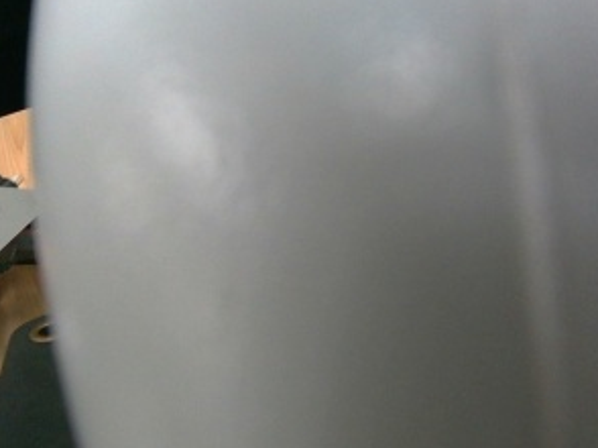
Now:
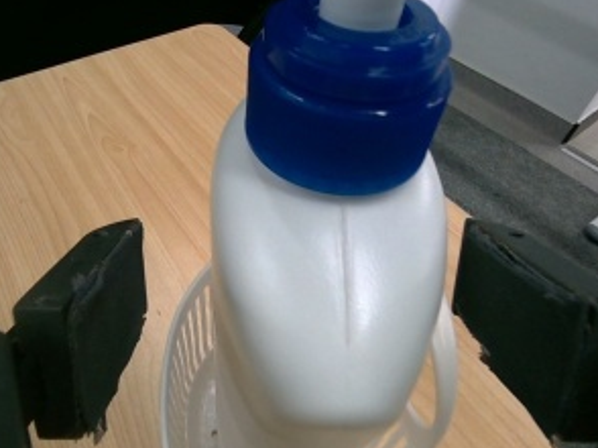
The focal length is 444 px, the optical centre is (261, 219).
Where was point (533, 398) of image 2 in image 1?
on the gripper
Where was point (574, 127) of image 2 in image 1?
out of view
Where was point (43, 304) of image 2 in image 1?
on the gripper
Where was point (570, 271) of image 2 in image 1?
on the gripper
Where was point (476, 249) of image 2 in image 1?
on the gripper
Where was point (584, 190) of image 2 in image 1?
out of view
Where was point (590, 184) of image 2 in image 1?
out of view
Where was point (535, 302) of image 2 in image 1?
on the gripper
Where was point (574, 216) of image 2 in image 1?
out of view
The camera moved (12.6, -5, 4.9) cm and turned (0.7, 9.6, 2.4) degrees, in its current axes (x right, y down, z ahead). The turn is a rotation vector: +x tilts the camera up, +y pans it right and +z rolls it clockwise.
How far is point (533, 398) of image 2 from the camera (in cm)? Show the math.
Same point in image 1: it moves with the camera, so can't triangulate
Depth by eye ≈ 7.4 cm
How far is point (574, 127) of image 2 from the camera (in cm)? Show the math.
Same point in image 1: out of view, so can't triangulate
Depth by eye ≈ 135.8 cm
